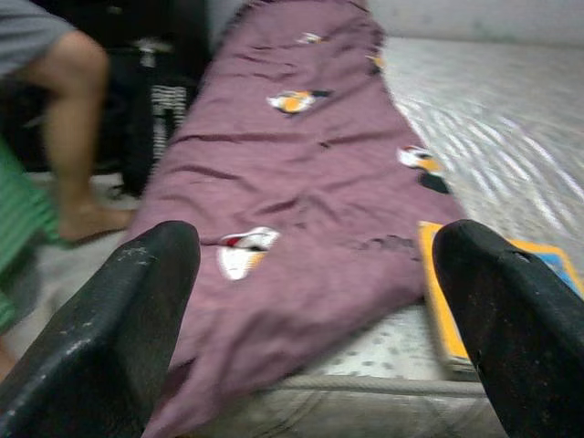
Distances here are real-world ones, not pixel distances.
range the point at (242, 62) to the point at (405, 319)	78.1 cm
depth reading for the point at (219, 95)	79.3 cm
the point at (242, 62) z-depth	92.9 cm
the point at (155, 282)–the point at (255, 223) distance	37.3 cm
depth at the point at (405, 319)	37.4 cm
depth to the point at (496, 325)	7.3 cm
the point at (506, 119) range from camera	79.7 cm
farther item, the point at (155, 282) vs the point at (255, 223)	the point at (255, 223)
